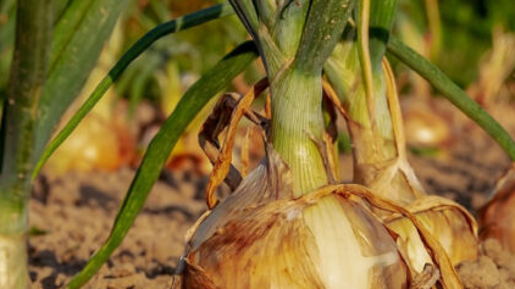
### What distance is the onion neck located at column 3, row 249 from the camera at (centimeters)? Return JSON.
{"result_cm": 58.3}

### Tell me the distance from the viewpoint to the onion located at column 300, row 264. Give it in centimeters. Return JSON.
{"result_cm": 63.6}

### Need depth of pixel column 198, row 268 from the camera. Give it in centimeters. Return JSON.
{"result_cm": 64.3}

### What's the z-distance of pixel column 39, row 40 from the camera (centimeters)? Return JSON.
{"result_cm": 55.6}

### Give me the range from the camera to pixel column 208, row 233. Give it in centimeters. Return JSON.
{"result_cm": 65.9}

